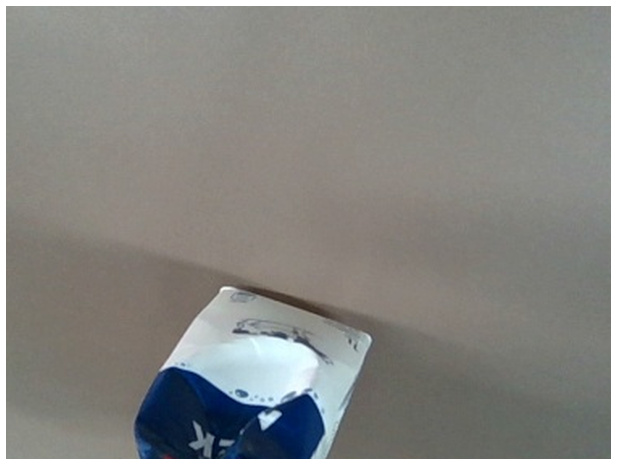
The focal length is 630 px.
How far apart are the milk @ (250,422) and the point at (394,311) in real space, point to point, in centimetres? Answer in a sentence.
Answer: The 3D distance between the milk @ (250,422) and the point at (394,311) comes to 17 cm.
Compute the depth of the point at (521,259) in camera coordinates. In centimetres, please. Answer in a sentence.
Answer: The camera is separated from the point at (521,259) by 30 cm.
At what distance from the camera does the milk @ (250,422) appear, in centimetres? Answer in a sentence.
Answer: From the lens, the milk @ (250,422) is about 15 cm away.
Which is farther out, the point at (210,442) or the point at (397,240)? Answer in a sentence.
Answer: Comparing the point at (397,240) and the point at (210,442), the more distant object is the point at (397,240).
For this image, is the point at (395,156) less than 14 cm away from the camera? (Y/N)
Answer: N.
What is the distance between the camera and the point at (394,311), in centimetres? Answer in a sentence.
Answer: Measured from the camera, the point at (394,311) is 31 cm away.
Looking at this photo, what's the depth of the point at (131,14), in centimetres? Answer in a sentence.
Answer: Judging by eye, the point at (131,14) is 28 cm from the camera.
